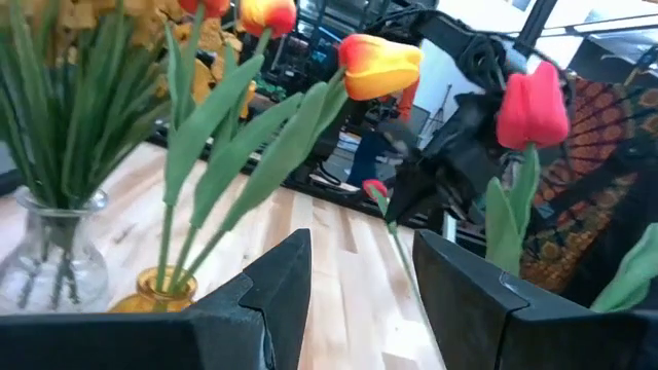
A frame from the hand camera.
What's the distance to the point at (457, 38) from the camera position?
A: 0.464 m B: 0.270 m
A
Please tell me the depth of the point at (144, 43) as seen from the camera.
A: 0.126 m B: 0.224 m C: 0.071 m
B
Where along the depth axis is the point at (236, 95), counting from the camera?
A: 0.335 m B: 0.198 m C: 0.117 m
B
